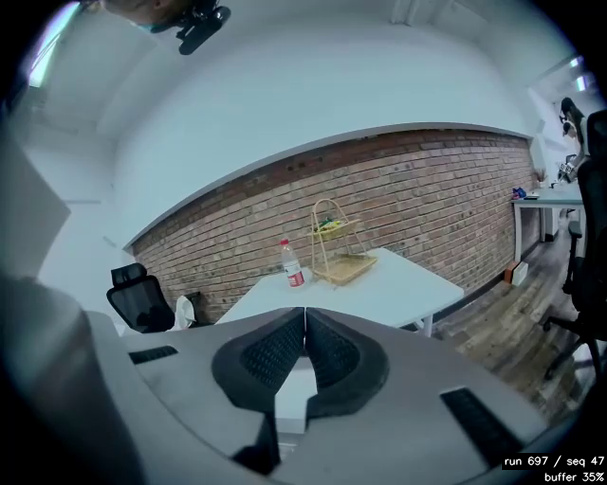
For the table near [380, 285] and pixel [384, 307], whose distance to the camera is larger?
table near [380, 285]
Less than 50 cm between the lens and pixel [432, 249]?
No.
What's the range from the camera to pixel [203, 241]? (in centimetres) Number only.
99.4
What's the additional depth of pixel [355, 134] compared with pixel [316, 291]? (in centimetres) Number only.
13.4
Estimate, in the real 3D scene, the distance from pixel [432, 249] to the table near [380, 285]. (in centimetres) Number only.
69.5
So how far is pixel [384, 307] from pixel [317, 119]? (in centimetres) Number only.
90.7
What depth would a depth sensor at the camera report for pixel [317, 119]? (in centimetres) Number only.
65.2
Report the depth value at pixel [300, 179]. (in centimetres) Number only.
84.1
